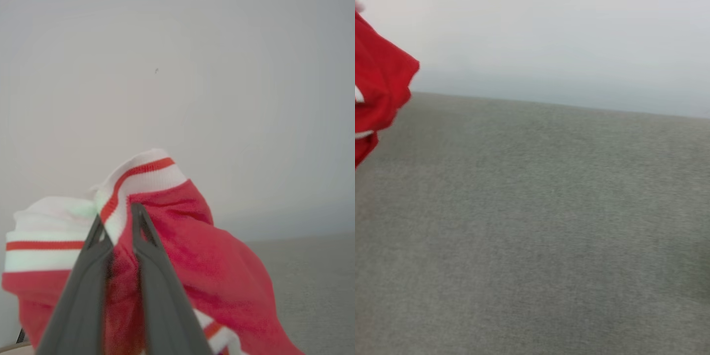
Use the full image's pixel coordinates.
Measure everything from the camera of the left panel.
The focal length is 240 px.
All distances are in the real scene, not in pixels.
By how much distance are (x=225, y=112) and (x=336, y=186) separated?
12.39 inches

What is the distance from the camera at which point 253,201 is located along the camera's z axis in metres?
0.574

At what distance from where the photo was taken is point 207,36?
380mm

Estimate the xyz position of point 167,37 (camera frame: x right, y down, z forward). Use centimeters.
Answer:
(-1.4, -21.5, 37.1)

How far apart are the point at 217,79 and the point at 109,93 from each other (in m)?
0.182

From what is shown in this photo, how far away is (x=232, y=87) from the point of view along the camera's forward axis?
16.74 inches

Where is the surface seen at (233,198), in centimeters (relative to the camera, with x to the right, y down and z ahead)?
(11.6, 4.5, 55.3)

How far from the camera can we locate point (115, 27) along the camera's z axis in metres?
0.348

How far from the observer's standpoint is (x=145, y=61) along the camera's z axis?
38.2 cm

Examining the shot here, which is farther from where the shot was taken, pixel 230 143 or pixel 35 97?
pixel 230 143

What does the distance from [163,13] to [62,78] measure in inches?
7.36

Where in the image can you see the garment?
(195, 256)

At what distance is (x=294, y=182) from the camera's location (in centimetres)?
56.4

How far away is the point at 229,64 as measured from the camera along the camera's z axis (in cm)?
40.5

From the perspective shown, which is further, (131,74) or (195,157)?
(195,157)

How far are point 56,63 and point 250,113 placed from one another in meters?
0.342

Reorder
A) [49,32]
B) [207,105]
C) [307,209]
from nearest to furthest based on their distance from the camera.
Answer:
[49,32], [207,105], [307,209]

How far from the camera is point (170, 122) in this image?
0.442m
